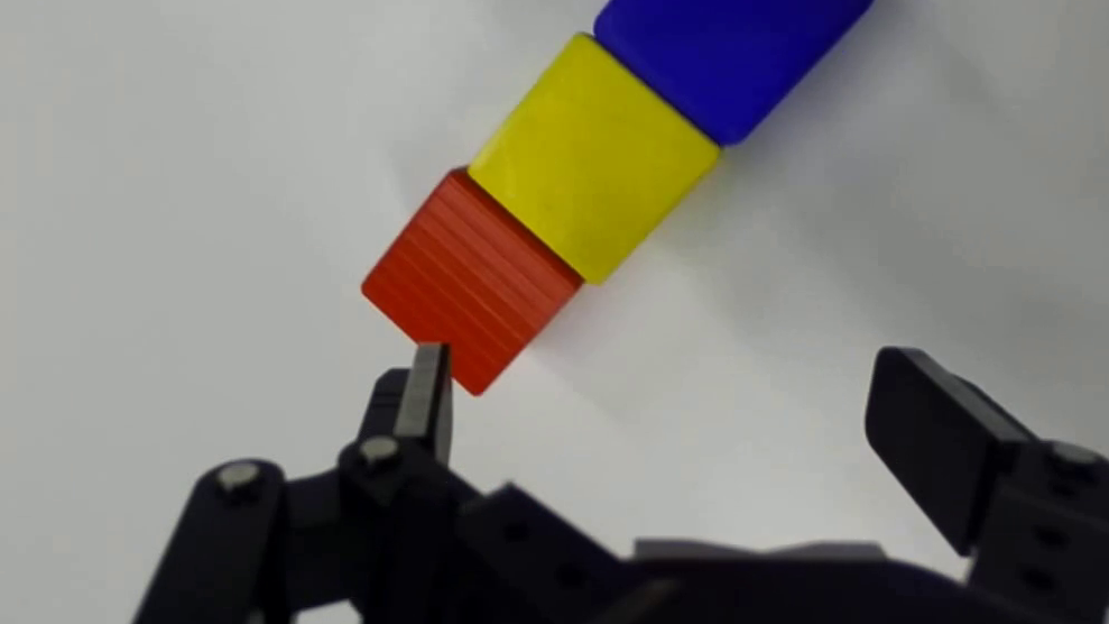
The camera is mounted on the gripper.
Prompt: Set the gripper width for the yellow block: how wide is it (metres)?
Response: 0.048 m.

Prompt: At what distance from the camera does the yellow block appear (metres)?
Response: 0.203 m.

